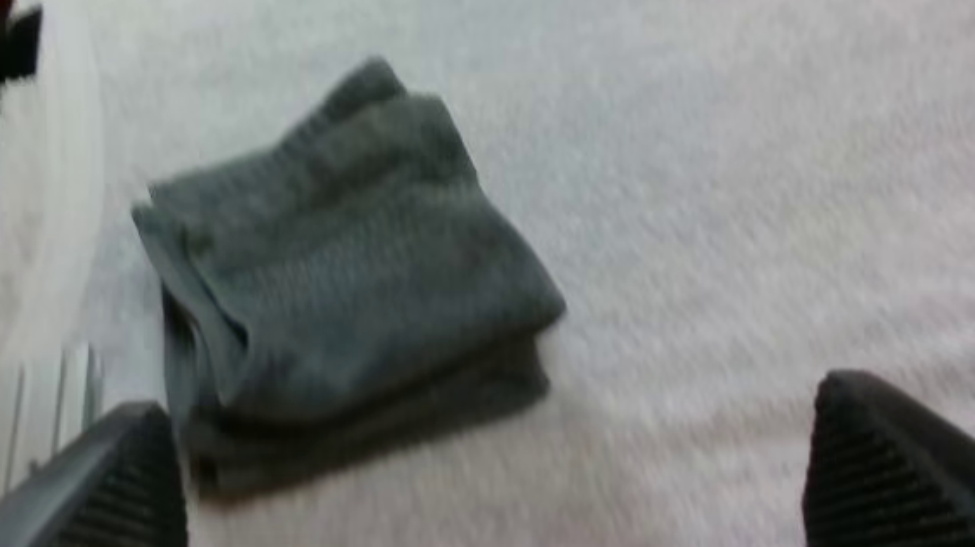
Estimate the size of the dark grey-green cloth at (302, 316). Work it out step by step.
Physical size: about 14.9 cm
Endpoints: (169, 394), (493, 207)
Apparent size = sqrt((493 - 169)^2 + (394 - 207)^2) = 374 px
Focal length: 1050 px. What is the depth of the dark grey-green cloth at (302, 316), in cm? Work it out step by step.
Distance = focal length * physical size / apparent size = 1050 * 14.9 / 374 = 41.8 cm
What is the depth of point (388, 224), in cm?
43.9
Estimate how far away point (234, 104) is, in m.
0.589
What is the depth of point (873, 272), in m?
0.447
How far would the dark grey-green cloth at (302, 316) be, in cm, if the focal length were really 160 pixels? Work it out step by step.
Distance = focal length * physical size / apparent size = 160 * 14.9 / 374 = 6.4 cm
